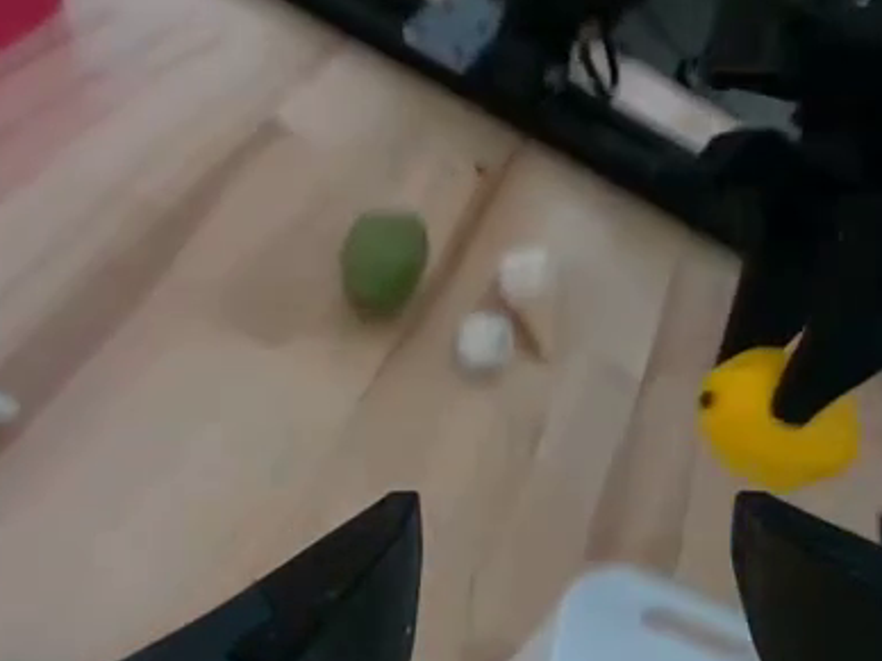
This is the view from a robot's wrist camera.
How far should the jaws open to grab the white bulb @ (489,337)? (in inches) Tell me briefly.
Approximately 1.2in.
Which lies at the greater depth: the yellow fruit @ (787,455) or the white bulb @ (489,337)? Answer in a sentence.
The white bulb is farther.
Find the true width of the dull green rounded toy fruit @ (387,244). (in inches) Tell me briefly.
Roughly 1.7in.
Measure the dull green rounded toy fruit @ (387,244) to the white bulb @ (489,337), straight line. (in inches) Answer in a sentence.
The distance is about 2.8in.
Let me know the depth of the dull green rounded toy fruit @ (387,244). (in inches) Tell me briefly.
Estimated at 14.9in.
